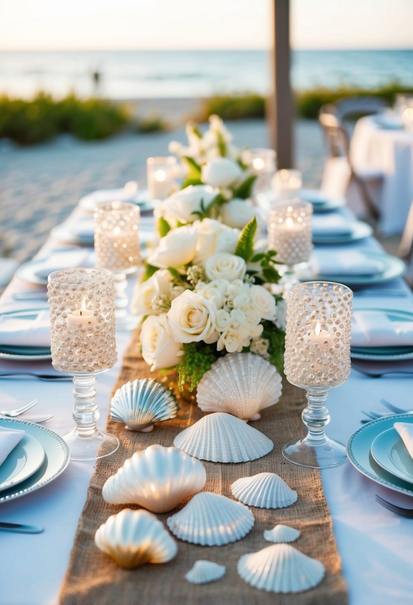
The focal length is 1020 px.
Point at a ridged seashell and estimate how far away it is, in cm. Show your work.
Position in the image: (156, 478)
Edge pixels: (101, 490), (205, 470)
Span in pixels = sqrt((205 - 101)**2 + (490 - 470)**2) = 106 px
True span ~ 12.3 cm
Distance from the camera = focal length * true span / span in pixels = 1020 * 12.3 / 106 = 118.4 cm
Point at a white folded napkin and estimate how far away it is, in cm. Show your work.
Position in the image: (344, 263)
Edge pixels: (311, 261), (382, 266)
Span in pixels = sqrt((382 - 311)**2 + (266 - 261)**2) = 71 px
True span ~ 14.9 cm
Distance from the camera = focal length * true span / span in pixels = 1020 * 14.9 / 71 = 214.1 cm
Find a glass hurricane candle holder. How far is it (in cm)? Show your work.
Position in the image: (83, 350)
Edge pixels: (78, 268), (90, 458)
Span in pixels = sqrt((90 - 78)**2 + (458 - 268)**2) = 190 px
True span ~ 25.5 cm
Distance from the camera = focal length * true span / span in pixels = 1020 * 25.5 / 190 = 136.9 cm
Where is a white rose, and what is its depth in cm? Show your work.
Position in the image: (189, 202)
Edge pixels: (165, 213), (216, 189)
Span in pixels = sqrt((216 - 165)**2 + (213 - 189)**2) = 56 px
True span ~ 9.7 cm
Distance from the camera = focal length * true span / span in pixels = 1020 * 9.7 / 56 = 176.7 cm
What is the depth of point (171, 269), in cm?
154.8
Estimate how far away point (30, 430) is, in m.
1.381
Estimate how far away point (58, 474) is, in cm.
126.6
